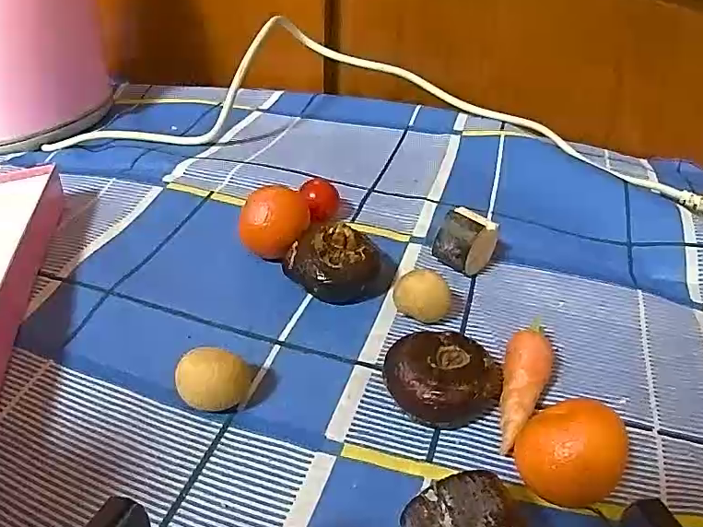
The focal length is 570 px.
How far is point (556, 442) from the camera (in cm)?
17.8
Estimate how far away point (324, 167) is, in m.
0.383
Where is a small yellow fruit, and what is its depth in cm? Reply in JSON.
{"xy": [213, 378], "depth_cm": 20.6}
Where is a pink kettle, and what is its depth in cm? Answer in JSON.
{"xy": [24, 40], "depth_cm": 34.5}
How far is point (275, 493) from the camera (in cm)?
18.9
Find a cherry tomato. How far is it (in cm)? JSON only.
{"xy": [321, 194], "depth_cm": 31.7}
